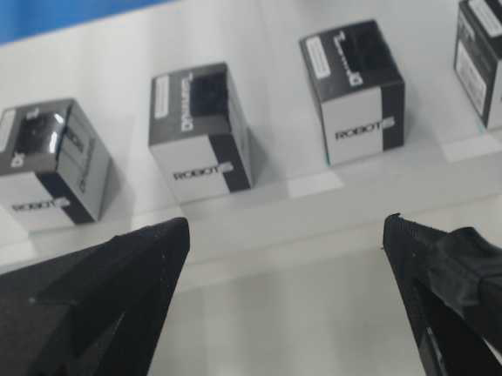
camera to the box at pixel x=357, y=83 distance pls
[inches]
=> 12.3 inches.
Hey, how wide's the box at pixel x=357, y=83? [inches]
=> About 1.9 inches across.
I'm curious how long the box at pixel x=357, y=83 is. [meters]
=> My estimate is 0.078 meters.
